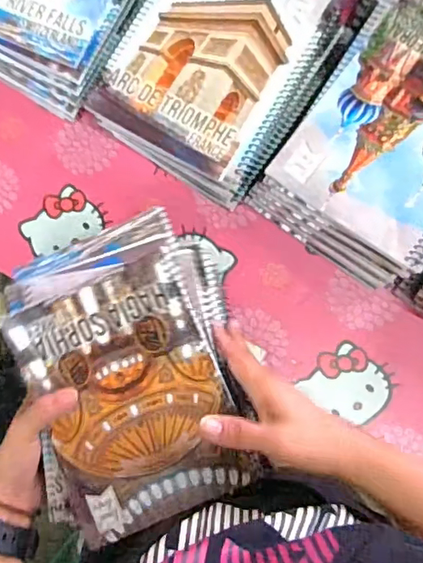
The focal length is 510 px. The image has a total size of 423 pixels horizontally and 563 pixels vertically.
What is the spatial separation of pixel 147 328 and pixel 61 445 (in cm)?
11.6

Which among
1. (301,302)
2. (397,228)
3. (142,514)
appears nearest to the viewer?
(142,514)

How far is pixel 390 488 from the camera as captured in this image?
13.61 inches

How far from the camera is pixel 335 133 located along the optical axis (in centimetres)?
47.5

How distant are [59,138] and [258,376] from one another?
33.6 centimetres

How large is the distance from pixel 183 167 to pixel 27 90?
20.0 centimetres

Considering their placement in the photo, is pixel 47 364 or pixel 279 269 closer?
pixel 47 364

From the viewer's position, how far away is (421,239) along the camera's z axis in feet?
1.495

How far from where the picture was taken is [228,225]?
1.728 feet

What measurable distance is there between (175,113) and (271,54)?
10.1 centimetres

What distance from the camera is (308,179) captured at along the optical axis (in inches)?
18.33

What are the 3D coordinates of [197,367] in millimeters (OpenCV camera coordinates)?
(-13, 70, 405)

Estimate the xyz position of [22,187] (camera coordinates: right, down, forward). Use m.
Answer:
(-0.202, -0.098, 0.535)

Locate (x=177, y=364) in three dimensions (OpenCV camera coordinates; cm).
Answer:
(-2.8, 6.8, 40.6)

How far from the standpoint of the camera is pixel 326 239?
49.4cm

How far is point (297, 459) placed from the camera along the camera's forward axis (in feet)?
1.148

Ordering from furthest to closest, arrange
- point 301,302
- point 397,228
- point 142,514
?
point 301,302 → point 397,228 → point 142,514

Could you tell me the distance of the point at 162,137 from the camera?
47.9 centimetres

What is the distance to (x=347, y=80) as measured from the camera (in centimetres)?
48.4

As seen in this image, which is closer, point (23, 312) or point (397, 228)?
point (23, 312)

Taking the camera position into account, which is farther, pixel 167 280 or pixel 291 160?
pixel 291 160

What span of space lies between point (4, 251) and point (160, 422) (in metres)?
0.260

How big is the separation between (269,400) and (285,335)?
0.142 m
